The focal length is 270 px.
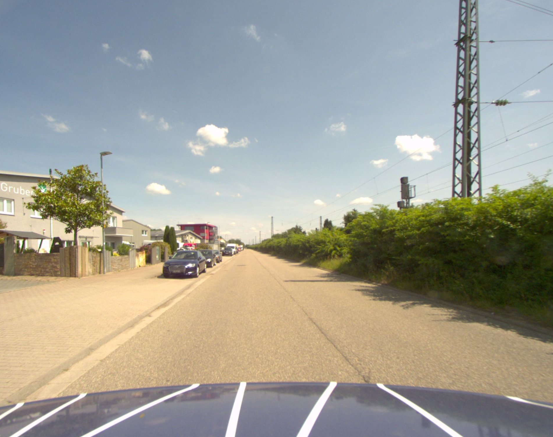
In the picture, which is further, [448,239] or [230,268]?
[230,268]

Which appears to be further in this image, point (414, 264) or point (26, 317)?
point (414, 264)

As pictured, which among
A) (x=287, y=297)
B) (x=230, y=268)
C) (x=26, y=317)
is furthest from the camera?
(x=230, y=268)

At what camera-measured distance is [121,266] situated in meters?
15.5

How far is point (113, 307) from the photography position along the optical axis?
6.67 meters

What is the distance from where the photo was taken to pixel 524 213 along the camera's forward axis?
255 inches

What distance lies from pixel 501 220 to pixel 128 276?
15.0 meters

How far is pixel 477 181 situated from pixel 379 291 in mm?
5556

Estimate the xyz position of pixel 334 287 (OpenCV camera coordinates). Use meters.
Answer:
(2.14, 2.71, 10.47)

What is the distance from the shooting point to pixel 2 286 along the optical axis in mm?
9102

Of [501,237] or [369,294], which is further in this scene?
[369,294]

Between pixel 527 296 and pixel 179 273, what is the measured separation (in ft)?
39.5

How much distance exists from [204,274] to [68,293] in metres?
8.35

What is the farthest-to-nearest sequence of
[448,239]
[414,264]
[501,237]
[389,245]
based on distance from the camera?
[389,245]
[414,264]
[448,239]
[501,237]

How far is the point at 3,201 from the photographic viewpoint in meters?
18.1

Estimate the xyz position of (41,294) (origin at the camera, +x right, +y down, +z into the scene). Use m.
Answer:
(-7.97, 2.54, 7.81)

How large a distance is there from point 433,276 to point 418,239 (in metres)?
1.14

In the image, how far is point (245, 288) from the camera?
10.4m

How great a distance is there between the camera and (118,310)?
6397 millimetres

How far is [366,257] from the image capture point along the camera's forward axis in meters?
13.6

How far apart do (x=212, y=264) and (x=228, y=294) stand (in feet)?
38.3

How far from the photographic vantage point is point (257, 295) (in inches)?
351

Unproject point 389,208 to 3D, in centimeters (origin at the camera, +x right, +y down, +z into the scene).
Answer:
(522, -36, 1363)
